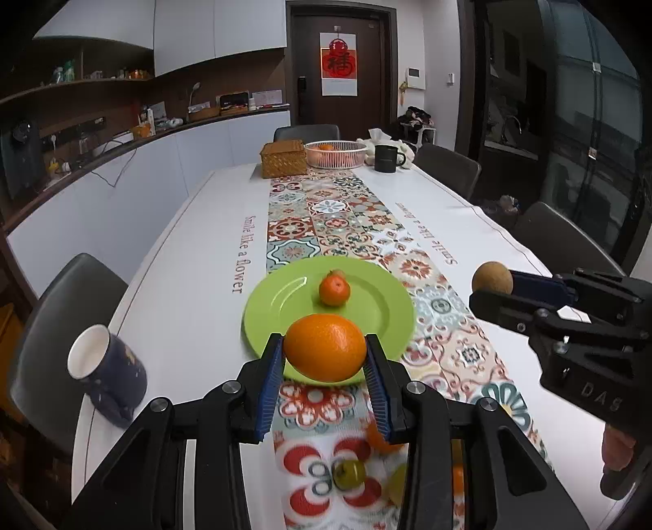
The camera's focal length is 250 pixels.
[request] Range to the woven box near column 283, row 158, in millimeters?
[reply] Approx. 779 millimeters.
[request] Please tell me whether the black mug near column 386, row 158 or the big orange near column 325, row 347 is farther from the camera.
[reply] The black mug.
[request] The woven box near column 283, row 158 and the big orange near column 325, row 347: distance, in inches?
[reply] Approx. 32.2 inches.
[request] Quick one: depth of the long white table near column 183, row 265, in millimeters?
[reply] Approx. 435 millimeters.
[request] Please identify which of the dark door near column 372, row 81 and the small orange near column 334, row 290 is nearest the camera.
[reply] The small orange.
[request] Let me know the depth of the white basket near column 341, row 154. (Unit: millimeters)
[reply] Approx. 820 millimeters.
